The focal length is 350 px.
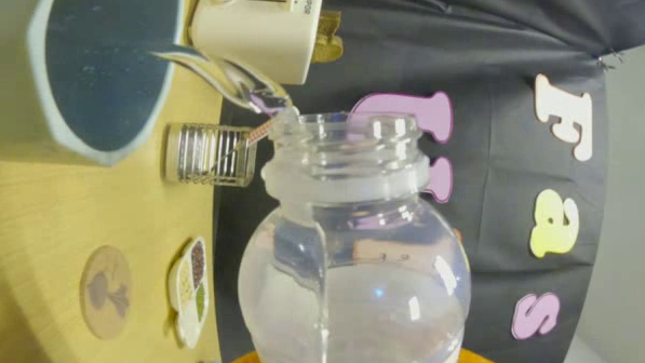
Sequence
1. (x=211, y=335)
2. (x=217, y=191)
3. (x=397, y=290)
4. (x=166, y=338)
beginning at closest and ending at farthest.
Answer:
(x=397, y=290) < (x=166, y=338) < (x=211, y=335) < (x=217, y=191)

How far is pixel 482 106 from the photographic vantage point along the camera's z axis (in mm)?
984

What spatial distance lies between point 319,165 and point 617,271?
181.5 centimetres

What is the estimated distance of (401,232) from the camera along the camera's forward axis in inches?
3.24

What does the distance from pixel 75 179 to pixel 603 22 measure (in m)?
1.483

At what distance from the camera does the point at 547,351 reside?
0.986 meters

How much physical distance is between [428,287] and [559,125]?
130.9cm

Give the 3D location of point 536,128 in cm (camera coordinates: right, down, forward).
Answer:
(71.3, -22.3, 103.2)

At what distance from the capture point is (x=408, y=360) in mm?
74

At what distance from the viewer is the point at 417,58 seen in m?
0.952

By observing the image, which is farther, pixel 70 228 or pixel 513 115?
pixel 513 115

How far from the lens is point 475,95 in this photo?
984 mm

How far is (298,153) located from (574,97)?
4.786ft

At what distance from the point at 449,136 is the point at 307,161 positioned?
94.7 cm

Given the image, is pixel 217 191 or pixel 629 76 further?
pixel 629 76

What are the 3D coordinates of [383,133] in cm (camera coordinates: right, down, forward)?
(1.4, -1.3, 8.0)

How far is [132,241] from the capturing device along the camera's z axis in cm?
28.2

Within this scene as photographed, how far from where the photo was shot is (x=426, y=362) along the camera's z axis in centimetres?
7.5

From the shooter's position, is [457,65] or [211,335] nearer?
[211,335]

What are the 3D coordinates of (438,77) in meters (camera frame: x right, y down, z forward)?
(0.328, -0.357, 0.961)

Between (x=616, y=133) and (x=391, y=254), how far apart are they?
1.735 metres

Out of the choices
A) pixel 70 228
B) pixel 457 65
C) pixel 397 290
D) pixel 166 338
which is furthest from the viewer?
pixel 457 65

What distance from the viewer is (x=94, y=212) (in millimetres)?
215
